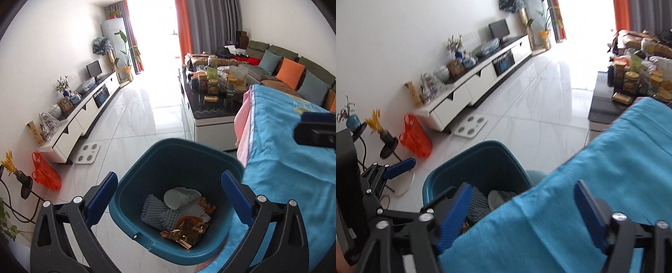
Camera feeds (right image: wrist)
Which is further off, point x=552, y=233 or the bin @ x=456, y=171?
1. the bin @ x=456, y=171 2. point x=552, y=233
1
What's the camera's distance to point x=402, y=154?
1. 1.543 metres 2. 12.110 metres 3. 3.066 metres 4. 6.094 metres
1
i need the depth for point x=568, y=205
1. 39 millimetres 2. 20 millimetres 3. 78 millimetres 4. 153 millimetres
4
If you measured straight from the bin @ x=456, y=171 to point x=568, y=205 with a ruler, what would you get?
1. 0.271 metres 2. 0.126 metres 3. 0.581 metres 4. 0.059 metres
1
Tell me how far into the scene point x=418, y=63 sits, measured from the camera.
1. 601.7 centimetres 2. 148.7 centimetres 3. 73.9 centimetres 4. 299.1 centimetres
2
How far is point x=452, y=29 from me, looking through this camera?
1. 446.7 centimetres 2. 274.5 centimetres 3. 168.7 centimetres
3
